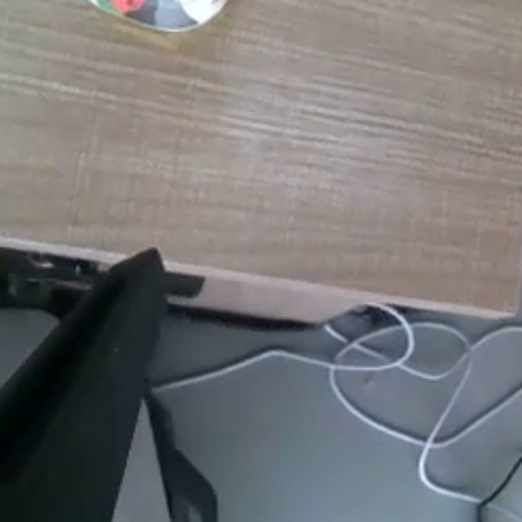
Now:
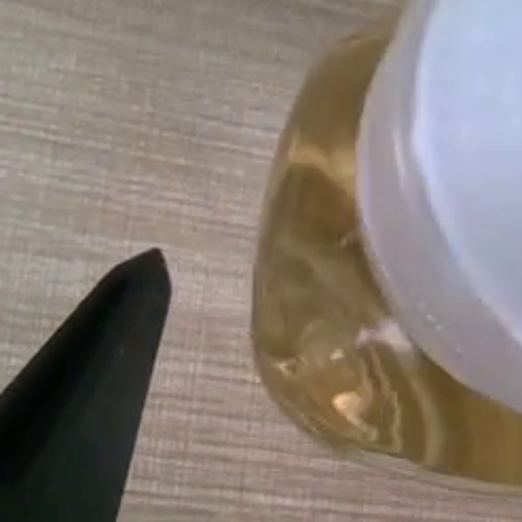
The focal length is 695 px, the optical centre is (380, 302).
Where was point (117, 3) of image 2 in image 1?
out of view
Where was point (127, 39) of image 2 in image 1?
out of view
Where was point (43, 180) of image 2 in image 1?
out of view
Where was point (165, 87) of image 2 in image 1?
out of view
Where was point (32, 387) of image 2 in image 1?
on the gripper
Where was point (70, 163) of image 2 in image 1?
out of view
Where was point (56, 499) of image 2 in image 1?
on the gripper
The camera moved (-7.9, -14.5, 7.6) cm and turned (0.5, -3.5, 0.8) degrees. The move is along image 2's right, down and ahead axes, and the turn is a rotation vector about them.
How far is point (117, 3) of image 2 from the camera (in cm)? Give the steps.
Match in image 1: out of view, so can't triangulate
Depth by eye ≈ 22.1 cm
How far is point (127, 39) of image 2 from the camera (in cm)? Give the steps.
Match in image 1: out of view, so can't triangulate
Depth by eye ≈ 22.1 cm
